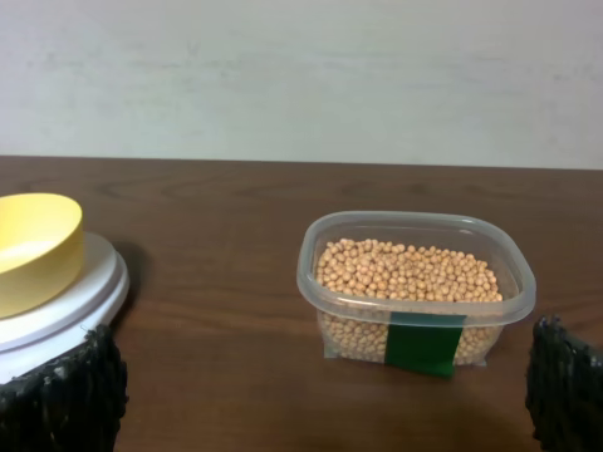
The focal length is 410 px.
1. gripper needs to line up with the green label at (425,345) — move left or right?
Right
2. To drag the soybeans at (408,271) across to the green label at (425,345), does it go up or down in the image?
Down
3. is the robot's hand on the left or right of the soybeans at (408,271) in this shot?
Left
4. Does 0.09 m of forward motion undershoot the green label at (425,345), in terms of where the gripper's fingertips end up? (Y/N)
Y
